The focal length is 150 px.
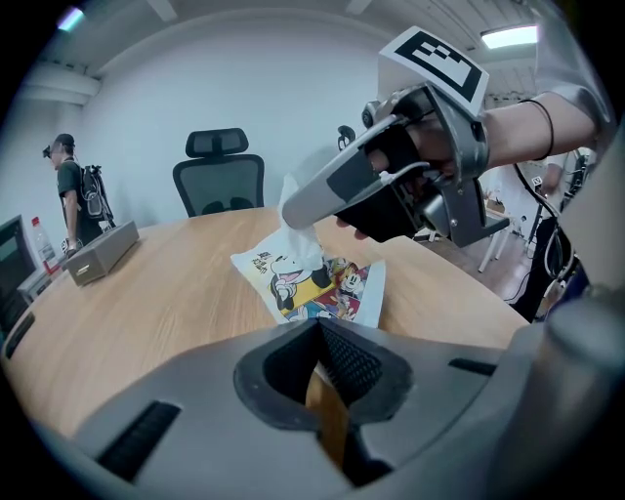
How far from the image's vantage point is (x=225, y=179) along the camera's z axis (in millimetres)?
738

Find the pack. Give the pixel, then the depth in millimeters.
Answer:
(327,286), 117 millimeters

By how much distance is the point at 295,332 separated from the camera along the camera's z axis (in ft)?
0.275

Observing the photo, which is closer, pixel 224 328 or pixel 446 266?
pixel 224 328

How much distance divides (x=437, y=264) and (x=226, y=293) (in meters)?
0.303

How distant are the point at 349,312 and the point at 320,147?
1459 millimetres

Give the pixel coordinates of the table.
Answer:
[147, 304]

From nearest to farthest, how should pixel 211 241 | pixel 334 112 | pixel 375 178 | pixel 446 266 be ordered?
pixel 375 178 < pixel 446 266 < pixel 211 241 < pixel 334 112

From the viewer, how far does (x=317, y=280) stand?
0.390 feet

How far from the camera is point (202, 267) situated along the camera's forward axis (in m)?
0.200

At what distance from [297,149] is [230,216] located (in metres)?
1.036

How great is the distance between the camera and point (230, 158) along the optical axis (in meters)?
0.733

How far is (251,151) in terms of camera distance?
1069 millimetres

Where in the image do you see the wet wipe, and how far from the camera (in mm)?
(301, 243), 125 mm

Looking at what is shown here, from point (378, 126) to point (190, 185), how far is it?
0.958m

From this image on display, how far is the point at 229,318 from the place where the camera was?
4.88 inches

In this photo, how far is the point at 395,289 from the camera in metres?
0.156

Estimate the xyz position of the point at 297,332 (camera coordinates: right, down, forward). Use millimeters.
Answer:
(-11, 52, 84)

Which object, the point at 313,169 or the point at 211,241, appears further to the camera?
the point at 313,169

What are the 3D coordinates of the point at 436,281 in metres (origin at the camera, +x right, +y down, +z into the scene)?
(0.161, 0.044, 0.161)
